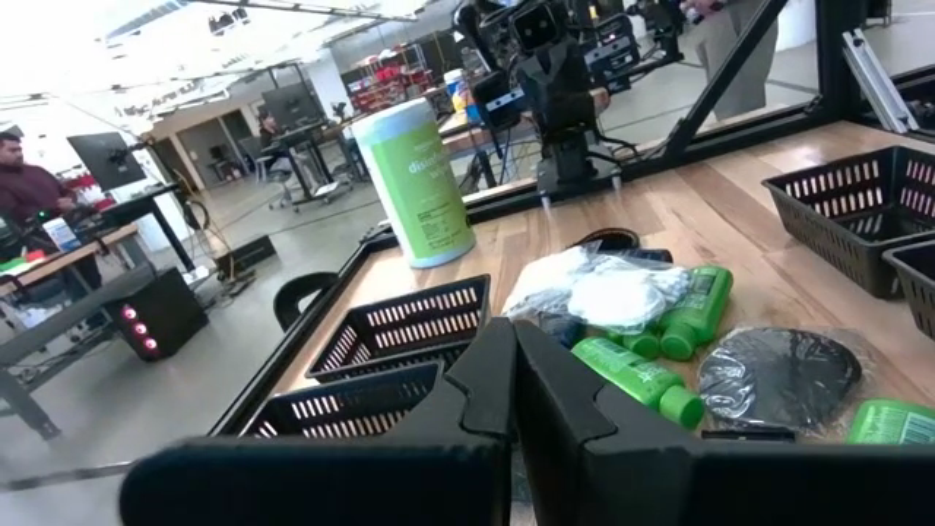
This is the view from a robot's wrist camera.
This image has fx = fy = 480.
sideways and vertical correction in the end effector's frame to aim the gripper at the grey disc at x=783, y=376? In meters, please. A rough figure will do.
0.18 meters right; 0.11 meters down.
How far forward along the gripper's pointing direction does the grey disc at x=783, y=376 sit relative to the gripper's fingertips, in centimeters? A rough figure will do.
Approximately 15 centimeters.
